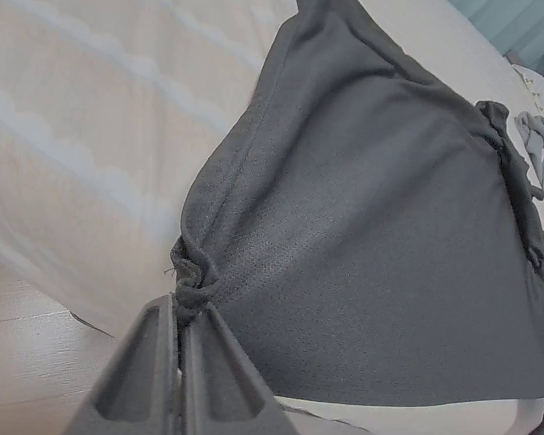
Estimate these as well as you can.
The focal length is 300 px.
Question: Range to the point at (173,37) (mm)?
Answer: That's 183 millimeters.

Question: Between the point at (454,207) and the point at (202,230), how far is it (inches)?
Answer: Approximately 9.6 inches.

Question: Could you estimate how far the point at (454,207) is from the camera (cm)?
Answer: I'd say 27.6 centimeters.

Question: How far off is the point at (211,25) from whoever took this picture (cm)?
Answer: 20.9 centimeters from the camera.

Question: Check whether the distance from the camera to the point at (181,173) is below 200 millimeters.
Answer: Yes

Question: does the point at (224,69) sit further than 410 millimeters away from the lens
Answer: No

